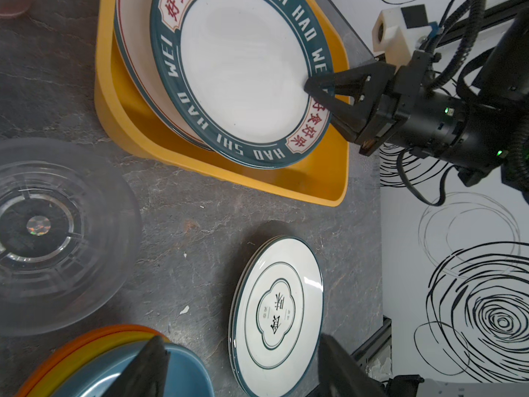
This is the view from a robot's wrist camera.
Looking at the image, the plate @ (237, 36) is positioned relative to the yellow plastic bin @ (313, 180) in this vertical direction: up.
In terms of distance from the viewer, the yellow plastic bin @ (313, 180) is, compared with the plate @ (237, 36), farther.
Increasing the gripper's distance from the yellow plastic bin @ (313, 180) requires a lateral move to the left.
